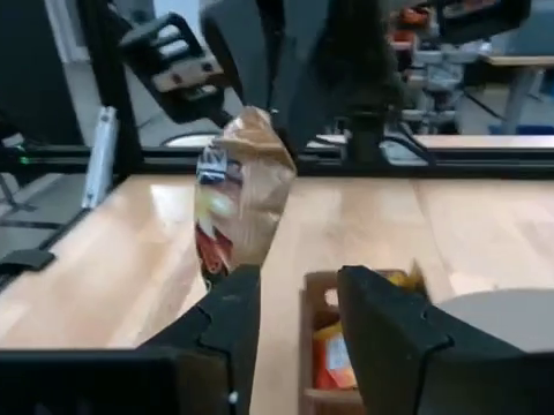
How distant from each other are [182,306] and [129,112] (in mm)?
337

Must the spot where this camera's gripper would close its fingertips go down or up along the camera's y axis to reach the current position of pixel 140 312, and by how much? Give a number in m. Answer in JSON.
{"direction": "down", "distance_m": 0.074}

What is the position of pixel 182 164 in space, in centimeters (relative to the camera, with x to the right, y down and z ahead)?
(-14.8, -6.8, 57.9)

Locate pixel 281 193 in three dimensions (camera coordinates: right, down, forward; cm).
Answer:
(0.1, -0.5, 12.5)

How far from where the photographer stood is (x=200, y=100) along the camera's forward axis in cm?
21.9

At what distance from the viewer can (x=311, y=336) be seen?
9.22 inches

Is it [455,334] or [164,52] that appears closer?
[455,334]

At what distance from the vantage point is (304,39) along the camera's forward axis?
0.14 meters

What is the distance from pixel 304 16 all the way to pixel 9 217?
269.1cm

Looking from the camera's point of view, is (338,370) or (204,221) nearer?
(204,221)

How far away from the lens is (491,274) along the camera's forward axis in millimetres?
348

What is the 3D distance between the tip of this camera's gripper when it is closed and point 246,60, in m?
0.09

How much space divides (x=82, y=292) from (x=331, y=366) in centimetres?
25.3

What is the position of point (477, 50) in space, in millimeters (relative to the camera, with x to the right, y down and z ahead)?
(973, -766, 1836)

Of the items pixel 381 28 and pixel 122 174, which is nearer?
pixel 381 28

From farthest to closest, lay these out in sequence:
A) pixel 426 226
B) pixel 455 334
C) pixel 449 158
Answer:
pixel 449 158 > pixel 426 226 > pixel 455 334

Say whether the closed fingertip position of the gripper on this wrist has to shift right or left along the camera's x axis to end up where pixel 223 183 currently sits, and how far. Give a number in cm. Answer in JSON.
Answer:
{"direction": "left", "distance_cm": 2.4}

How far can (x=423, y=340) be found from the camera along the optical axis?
6.2 cm

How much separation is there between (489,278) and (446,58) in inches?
72.17

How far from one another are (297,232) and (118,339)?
0.21 meters

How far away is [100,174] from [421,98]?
189.9cm

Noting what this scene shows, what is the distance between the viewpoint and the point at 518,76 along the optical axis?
2053mm

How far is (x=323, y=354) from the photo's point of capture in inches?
8.96

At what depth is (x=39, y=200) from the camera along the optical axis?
2.44m

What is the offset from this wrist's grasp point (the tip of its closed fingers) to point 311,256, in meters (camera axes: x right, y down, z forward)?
(0.028, 0.032, 0.276)

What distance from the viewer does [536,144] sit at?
60.4 cm

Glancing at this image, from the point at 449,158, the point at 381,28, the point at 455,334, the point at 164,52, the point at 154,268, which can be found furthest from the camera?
the point at 449,158
